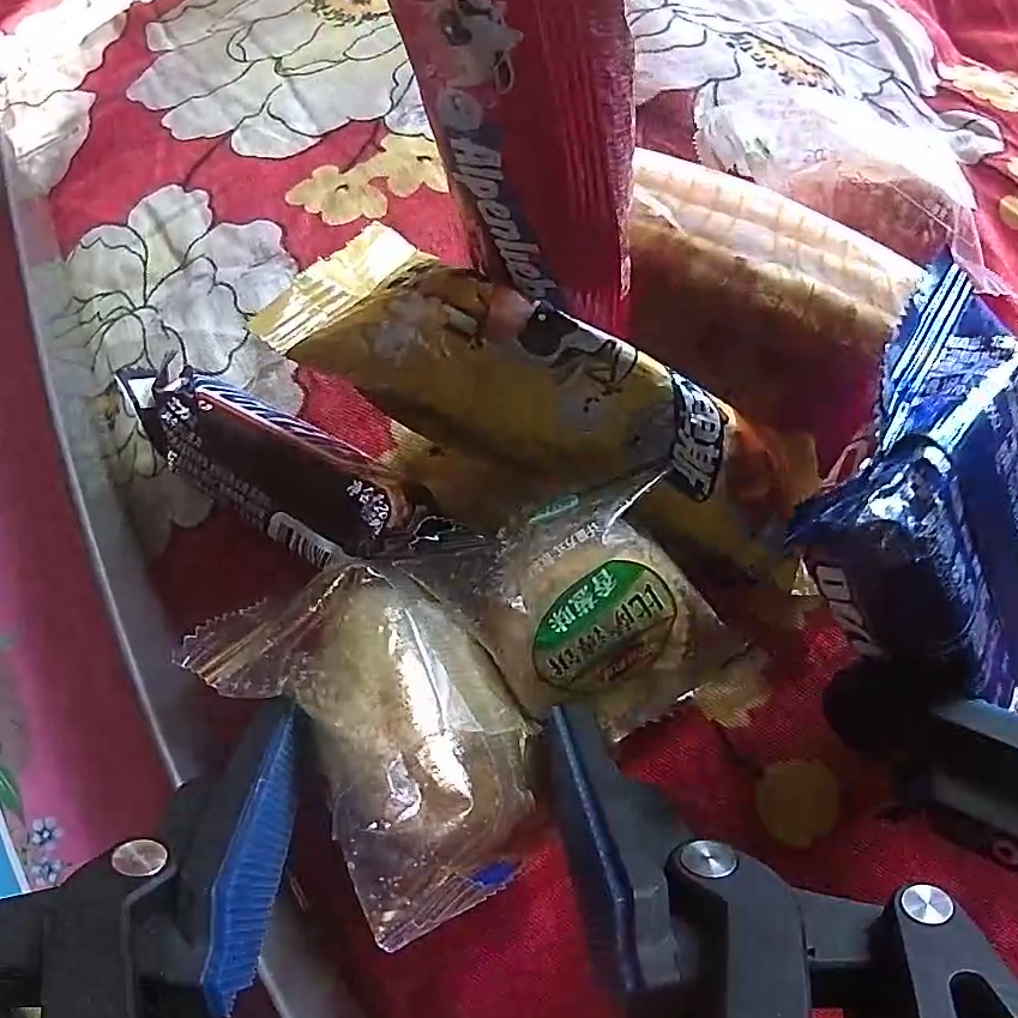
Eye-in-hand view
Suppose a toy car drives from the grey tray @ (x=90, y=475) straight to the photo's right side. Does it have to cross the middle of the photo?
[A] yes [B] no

A

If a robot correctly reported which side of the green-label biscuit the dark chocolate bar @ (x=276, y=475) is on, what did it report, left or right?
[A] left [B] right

A

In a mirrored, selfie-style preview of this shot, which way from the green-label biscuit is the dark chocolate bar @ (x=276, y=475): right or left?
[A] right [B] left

A

